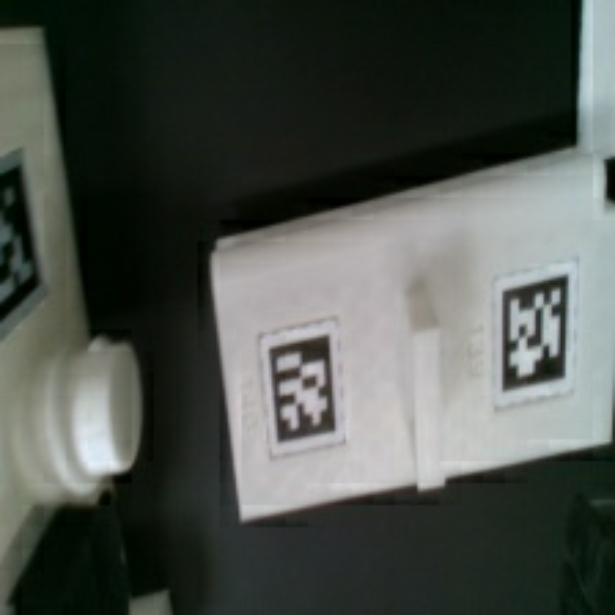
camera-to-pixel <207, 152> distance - 141 mm
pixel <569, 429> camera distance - 144 mm
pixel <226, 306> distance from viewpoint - 138 mm
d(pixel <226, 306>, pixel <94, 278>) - 49 mm
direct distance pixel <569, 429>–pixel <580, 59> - 67 mm
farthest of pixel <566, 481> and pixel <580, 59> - pixel <566, 481>
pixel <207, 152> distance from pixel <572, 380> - 125 mm
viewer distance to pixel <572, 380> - 141 mm
